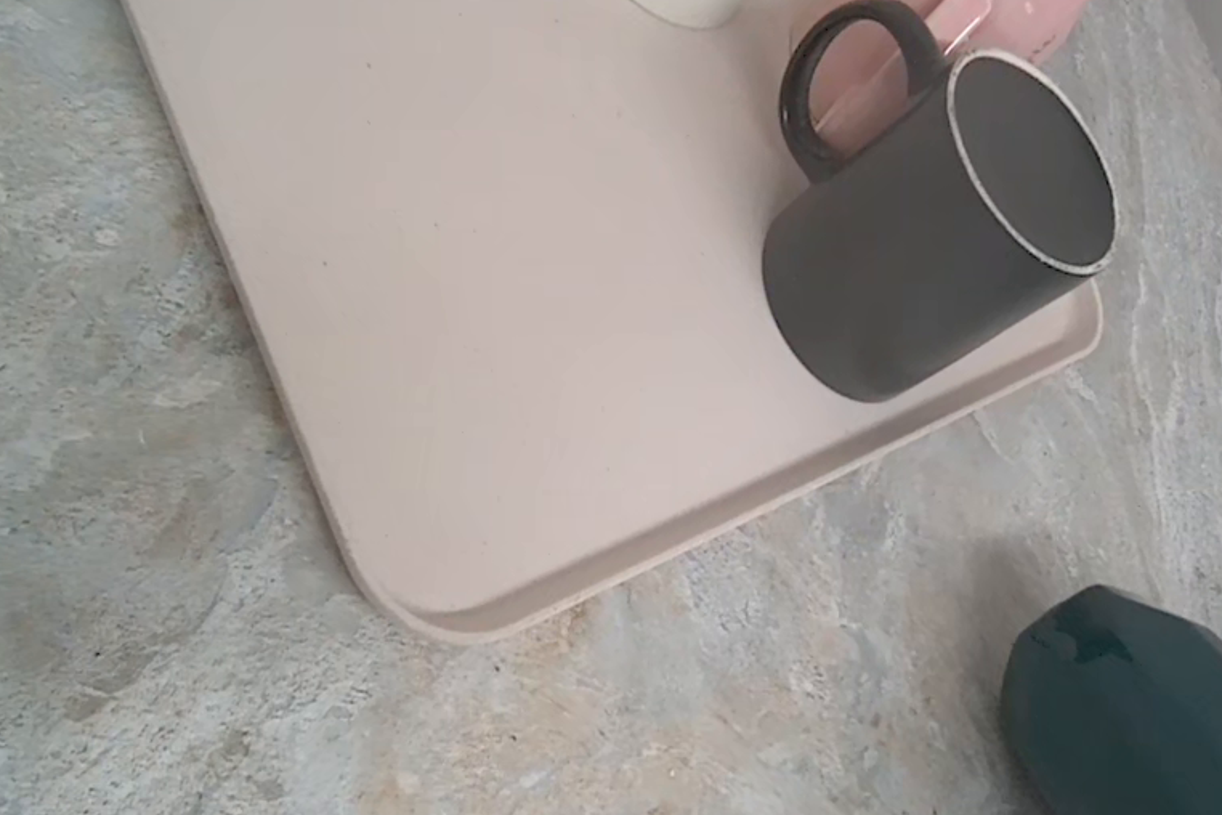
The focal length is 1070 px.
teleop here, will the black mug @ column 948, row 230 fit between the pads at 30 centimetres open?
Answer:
yes
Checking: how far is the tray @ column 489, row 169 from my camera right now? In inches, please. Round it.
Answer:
The camera is 14 inches from the tray @ column 489, row 169.
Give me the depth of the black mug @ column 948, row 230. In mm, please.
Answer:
Roughly 337 millimetres.
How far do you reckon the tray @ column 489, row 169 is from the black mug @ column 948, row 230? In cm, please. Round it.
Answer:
Straight line: 15 centimetres.
